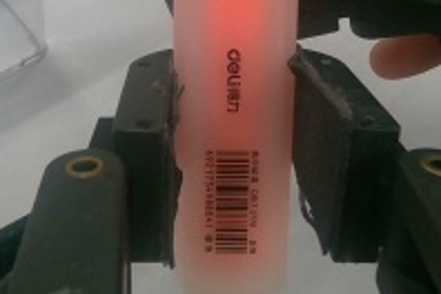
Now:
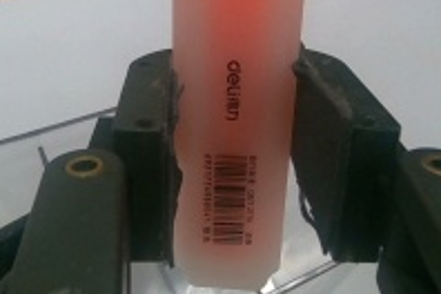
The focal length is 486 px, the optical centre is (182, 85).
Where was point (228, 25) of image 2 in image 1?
moved
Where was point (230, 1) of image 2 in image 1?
moved
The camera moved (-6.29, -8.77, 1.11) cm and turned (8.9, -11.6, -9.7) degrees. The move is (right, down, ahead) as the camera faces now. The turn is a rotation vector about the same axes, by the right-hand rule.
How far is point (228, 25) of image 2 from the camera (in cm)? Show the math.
Same point in image 1: it moved, so can't triangulate
Estimated depth ≈ 8.9 cm
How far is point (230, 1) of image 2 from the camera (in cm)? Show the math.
Same point in image 1: it moved, so can't triangulate
Estimated depth ≈ 8.8 cm
